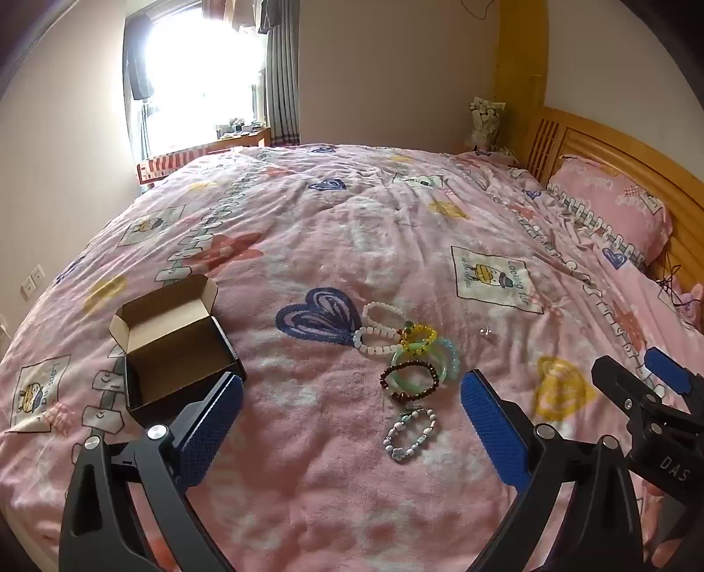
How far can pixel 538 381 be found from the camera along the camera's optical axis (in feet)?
1.019

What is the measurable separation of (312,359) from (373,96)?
195.7cm

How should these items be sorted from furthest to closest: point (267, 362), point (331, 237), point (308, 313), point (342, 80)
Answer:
point (342, 80) > point (331, 237) > point (308, 313) > point (267, 362)

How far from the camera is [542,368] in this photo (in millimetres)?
323

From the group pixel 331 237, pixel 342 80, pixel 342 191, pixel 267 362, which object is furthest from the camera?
pixel 342 80

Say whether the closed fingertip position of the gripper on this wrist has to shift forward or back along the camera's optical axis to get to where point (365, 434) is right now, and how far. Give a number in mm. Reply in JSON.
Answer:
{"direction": "forward", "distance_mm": 139}

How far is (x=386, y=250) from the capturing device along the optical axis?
1.713ft

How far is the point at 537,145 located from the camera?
112.9cm

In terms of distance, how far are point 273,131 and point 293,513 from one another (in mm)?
2672

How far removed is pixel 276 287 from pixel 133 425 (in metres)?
0.305

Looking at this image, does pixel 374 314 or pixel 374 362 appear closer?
pixel 374 362

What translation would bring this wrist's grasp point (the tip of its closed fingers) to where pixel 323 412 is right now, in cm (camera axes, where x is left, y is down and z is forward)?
(3.0, 8.8, 15.5)

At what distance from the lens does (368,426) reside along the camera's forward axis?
278 mm

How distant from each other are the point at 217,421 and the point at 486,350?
37.1 centimetres

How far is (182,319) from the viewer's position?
0.346m

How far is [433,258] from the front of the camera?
0.504 metres

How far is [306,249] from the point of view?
51.0 cm

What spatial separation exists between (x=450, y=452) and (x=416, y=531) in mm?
97

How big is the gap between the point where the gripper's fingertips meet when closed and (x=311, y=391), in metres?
0.194

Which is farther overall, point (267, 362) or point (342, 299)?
point (342, 299)

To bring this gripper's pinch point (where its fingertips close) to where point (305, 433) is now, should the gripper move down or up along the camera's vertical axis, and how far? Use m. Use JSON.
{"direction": "down", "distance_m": 0.106}

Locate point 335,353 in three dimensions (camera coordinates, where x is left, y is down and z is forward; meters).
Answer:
(0.019, 0.066, 0.351)

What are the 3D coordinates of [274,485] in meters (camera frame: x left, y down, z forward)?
(0.076, 0.182, 0.218)

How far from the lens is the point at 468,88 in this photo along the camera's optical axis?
1.418m

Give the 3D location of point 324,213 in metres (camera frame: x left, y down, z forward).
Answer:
(0.063, -0.222, 0.646)

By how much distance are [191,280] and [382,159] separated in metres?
1.005
